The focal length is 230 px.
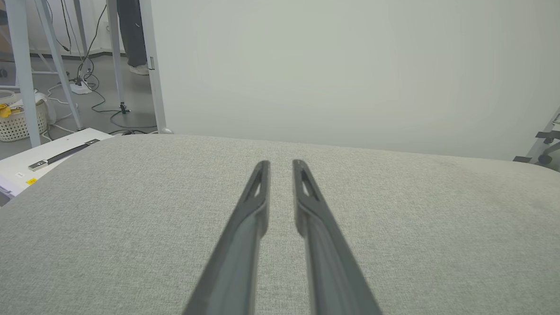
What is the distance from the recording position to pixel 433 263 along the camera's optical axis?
239 millimetres

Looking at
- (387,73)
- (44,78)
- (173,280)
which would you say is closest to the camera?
(173,280)

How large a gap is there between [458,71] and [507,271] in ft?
1.68

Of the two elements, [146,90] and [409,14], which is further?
[146,90]

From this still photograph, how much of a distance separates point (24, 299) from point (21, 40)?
89.8cm

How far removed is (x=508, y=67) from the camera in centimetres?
55.9

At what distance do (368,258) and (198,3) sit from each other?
59.1 cm

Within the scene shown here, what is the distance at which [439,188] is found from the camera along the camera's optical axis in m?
0.36

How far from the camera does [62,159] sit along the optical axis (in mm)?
583

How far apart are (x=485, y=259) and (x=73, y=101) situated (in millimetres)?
1427

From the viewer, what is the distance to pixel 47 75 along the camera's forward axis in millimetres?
1629

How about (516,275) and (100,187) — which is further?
(100,187)

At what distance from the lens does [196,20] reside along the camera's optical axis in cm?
51.9

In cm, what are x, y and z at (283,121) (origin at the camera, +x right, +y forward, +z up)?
(1.1, 65.1, 10.3)

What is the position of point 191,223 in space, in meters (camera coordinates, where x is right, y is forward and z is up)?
(-0.094, 0.245, -0.071)

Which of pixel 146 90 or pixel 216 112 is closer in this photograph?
pixel 216 112

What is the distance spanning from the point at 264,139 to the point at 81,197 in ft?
1.55

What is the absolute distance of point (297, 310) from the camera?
18.9 cm

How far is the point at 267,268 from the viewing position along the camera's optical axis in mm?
214

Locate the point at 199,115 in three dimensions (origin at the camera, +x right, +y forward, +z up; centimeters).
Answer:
(-23.1, 64.8, 12.0)

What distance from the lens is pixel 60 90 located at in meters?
1.40

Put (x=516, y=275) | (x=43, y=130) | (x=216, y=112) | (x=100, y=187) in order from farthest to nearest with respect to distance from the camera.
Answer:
(x=43, y=130) > (x=216, y=112) > (x=100, y=187) > (x=516, y=275)

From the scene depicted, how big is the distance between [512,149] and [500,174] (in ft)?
1.24
